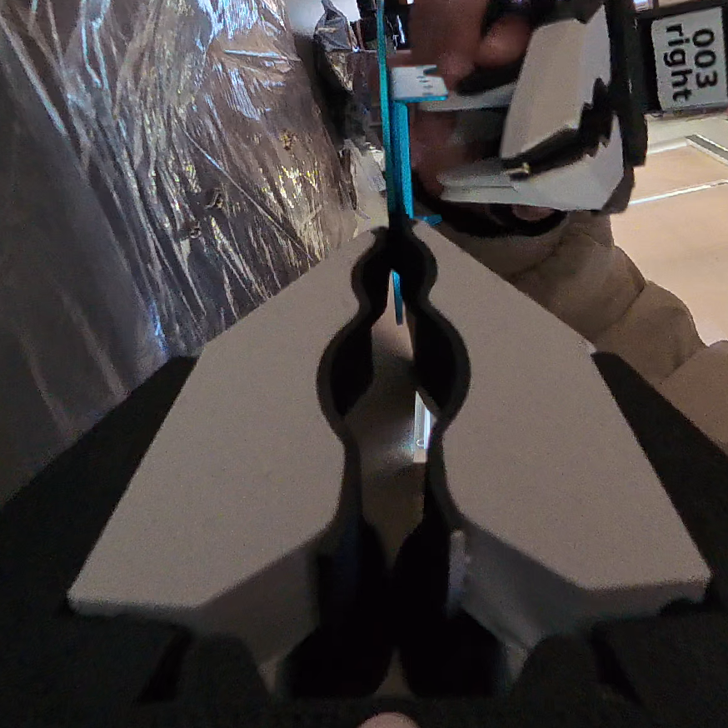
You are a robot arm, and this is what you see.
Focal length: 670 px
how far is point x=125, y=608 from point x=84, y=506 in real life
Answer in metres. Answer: 0.014
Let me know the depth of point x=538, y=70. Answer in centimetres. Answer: 18.2
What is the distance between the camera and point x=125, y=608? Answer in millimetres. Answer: 68
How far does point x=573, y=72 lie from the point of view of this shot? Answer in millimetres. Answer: 183
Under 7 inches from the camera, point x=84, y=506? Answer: Yep.
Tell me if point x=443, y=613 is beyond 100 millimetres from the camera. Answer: Yep.
